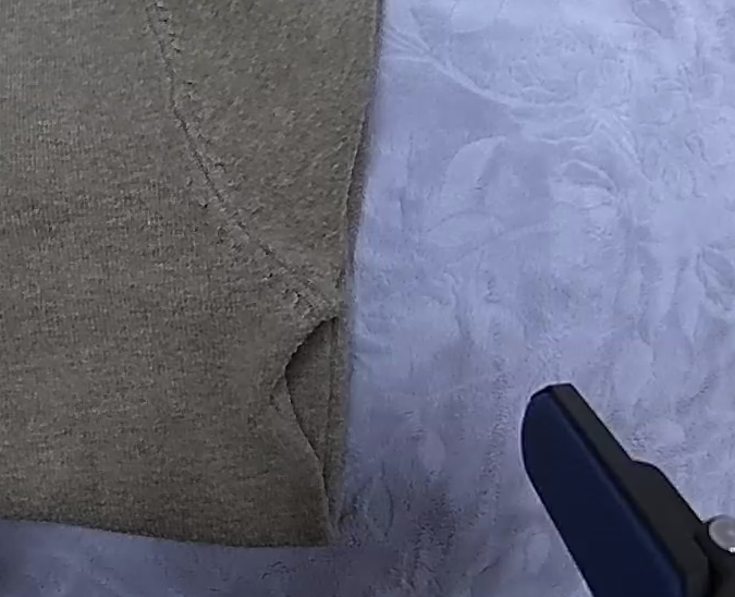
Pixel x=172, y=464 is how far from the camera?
I'd estimate 22.7 cm.

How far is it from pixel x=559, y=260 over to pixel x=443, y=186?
Close to 5.4 cm.

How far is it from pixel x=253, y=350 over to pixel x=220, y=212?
approx 4.8 cm

